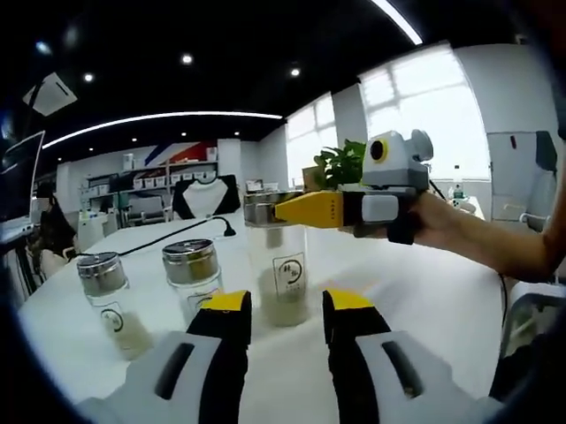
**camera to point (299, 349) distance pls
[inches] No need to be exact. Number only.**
5

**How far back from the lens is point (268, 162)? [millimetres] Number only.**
5144

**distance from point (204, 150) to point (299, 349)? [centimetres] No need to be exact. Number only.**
552

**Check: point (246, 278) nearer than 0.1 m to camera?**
No

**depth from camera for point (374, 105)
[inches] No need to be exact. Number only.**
88

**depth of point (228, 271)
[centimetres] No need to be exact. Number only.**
28

